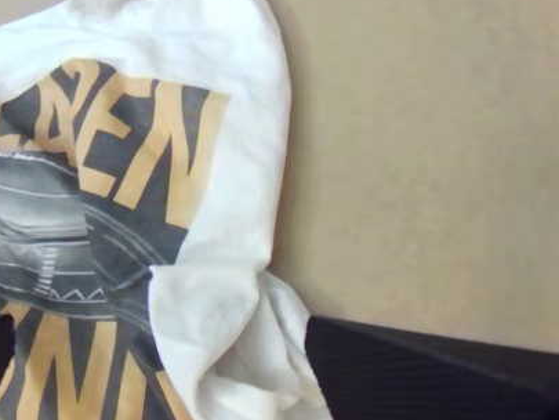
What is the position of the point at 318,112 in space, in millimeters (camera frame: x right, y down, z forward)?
(30, -72, 351)

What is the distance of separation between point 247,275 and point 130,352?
0.09 m

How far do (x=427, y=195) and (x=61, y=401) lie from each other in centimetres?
27.4

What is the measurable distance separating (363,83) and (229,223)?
152 mm

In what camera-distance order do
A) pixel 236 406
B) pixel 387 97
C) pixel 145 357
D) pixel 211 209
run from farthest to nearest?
pixel 387 97
pixel 211 209
pixel 145 357
pixel 236 406

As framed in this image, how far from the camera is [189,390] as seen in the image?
232 millimetres

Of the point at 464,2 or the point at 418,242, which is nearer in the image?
the point at 418,242

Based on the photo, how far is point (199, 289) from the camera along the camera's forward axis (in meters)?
0.28

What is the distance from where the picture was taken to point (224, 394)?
0.780 feet

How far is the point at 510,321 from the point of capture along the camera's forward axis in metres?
0.29

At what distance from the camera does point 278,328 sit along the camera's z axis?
0.913 ft

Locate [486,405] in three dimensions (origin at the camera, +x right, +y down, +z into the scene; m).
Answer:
(0.030, 0.026, 0.057)

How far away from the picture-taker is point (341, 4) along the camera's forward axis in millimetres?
378

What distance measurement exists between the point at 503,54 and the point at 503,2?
0.198ft

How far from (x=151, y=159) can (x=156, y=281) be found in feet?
0.30

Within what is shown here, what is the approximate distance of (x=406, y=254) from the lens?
0.31 m

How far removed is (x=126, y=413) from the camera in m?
0.25

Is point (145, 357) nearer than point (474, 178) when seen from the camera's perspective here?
Yes

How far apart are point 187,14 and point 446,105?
0.23 metres

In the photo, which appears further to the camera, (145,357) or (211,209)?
(211,209)

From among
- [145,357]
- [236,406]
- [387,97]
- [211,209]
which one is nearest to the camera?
[236,406]

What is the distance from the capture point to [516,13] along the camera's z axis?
35.9 centimetres

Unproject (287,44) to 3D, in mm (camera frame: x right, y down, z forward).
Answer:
(11, -133, 372)
